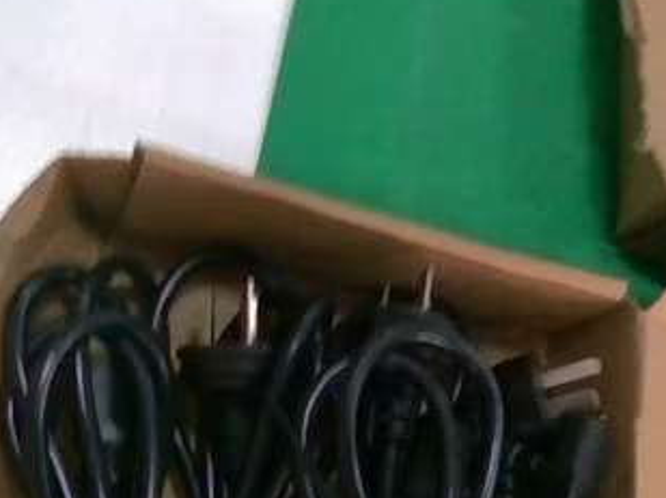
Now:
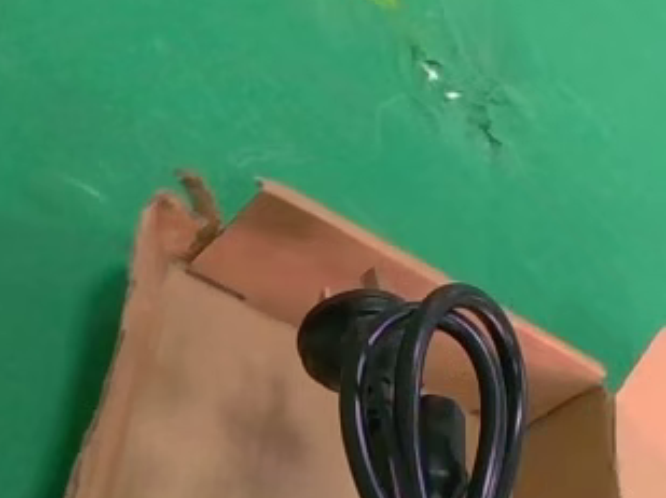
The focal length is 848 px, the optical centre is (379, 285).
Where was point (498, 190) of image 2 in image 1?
out of view
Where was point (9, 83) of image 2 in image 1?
out of view
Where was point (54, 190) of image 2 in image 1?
out of view
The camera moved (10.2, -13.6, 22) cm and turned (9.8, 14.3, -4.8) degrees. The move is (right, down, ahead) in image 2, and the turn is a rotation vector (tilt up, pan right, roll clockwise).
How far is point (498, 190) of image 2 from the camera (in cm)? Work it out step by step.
In image 1: out of view, so can't triangulate
Estimated depth ≈ 45.8 cm
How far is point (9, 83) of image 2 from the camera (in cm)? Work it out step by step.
In image 1: out of view, so can't triangulate
Estimated depth ≈ 29.2 cm
